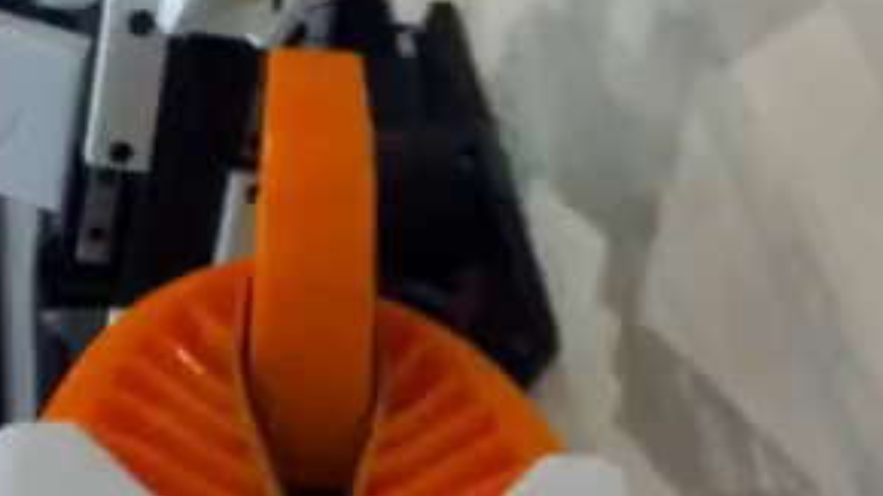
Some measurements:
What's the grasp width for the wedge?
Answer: 2.0 centimetres
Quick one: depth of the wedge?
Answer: 17.7 centimetres
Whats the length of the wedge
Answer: 7.4 centimetres
